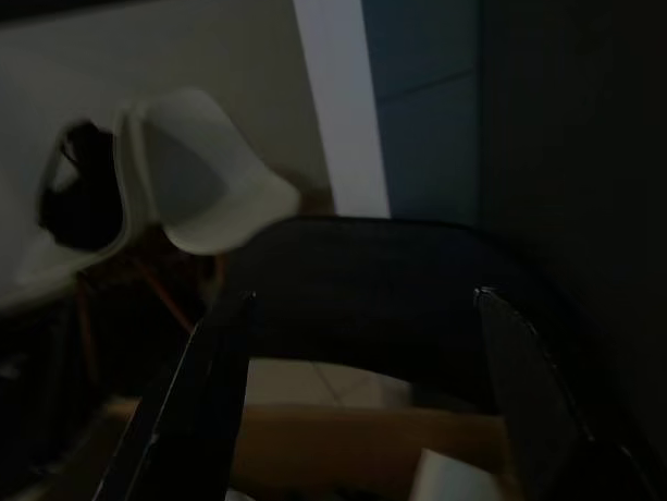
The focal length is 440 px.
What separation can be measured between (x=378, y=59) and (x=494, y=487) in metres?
0.411

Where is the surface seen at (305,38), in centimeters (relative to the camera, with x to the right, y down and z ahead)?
(-3.2, -23.7, 48.9)

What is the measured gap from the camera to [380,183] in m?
0.489

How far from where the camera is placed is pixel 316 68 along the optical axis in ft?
1.646

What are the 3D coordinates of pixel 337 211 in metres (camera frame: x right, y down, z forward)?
(0.006, -0.055, 0.618)

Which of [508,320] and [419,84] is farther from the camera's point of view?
[419,84]

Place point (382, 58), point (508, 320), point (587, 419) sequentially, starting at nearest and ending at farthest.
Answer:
point (587, 419)
point (508, 320)
point (382, 58)

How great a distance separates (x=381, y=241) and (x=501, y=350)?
1.335 feet

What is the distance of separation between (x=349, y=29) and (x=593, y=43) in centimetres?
20.6

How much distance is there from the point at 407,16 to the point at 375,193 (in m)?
0.184

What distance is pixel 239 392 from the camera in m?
0.092

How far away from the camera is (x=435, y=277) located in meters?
0.470

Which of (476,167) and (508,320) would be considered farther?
(476,167)

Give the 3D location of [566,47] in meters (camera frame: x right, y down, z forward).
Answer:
(0.191, -0.167, 0.358)

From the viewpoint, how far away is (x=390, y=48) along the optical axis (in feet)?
1.347

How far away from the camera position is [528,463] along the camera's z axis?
0.261 feet

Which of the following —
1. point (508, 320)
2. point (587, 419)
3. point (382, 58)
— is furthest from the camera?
point (382, 58)

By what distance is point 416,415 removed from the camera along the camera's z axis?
0.446 metres

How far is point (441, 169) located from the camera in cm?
50.0

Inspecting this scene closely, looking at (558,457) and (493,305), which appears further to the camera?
(493,305)

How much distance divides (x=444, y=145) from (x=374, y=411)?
0.970ft

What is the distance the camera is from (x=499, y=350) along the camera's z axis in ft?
0.316
